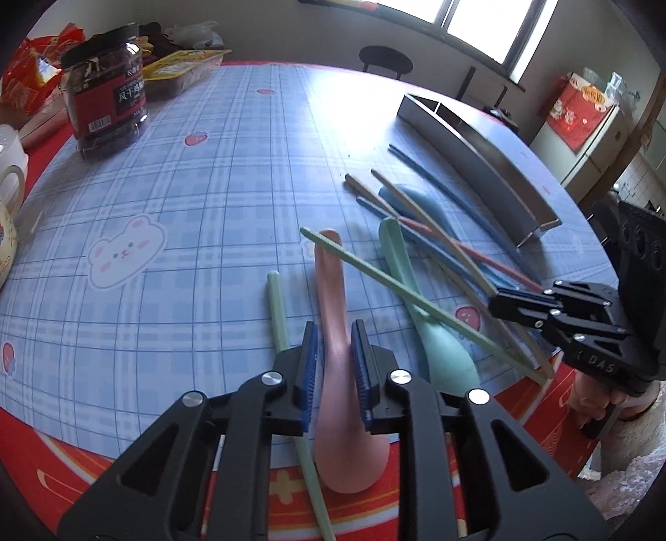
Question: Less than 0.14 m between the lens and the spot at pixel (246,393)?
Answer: Yes.

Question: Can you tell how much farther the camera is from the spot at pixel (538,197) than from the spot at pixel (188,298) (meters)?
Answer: 0.119 m.

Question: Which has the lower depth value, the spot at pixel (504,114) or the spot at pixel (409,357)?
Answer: The spot at pixel (409,357).

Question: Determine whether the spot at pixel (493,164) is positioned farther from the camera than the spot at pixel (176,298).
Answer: Yes.

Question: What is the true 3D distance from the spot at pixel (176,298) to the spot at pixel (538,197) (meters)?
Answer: 0.394 m.

